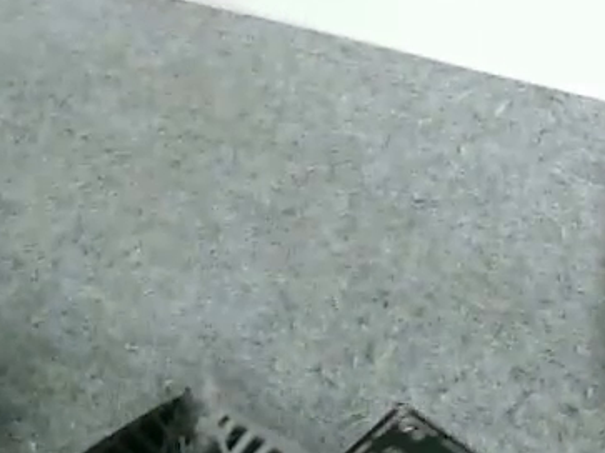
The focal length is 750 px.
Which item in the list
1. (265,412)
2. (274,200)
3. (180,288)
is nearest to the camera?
(265,412)

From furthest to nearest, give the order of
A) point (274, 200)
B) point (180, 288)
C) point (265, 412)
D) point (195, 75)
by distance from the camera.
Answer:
point (195, 75) > point (274, 200) > point (180, 288) > point (265, 412)

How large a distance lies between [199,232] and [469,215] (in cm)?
13.7

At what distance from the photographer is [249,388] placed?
1.039 feet

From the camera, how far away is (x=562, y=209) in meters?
0.398

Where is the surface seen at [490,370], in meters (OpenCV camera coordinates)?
(0.081, 0.063, 0.330)

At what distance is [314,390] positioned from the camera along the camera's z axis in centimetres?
31.8

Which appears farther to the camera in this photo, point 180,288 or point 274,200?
point 274,200

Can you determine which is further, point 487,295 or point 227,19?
point 227,19

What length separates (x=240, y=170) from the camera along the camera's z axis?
406 mm

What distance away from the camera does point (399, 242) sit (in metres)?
0.377

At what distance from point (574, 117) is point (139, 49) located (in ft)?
0.852

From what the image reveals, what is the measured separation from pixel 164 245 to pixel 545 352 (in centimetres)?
18.3

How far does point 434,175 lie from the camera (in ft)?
1.348

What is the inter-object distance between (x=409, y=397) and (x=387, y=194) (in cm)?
12.1

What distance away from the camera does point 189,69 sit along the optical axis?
0.462m

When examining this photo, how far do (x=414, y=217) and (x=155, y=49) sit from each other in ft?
0.659

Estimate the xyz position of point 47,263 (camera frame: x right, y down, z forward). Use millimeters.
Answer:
(-123, 18, 356)

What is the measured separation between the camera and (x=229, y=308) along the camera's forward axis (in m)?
0.344

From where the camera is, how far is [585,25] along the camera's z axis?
1.446 feet

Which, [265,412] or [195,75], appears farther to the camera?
[195,75]

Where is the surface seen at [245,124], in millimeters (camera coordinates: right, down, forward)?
(-32, -58, 431)

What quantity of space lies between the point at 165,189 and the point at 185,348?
0.331ft
